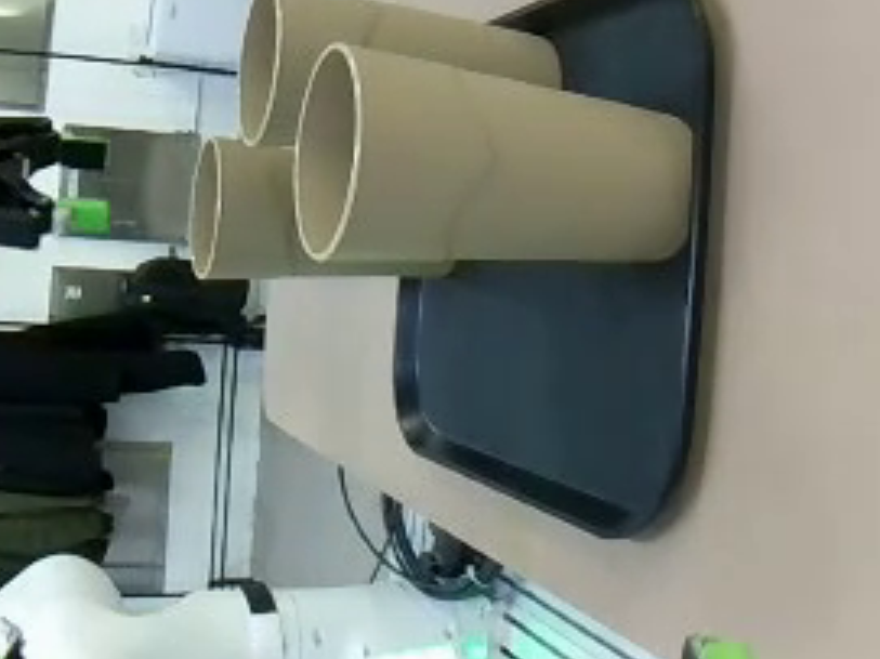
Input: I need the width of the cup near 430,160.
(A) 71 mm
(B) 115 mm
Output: A
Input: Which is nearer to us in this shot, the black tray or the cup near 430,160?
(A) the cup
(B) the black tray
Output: A
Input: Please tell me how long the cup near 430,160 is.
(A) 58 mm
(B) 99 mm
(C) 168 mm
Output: C
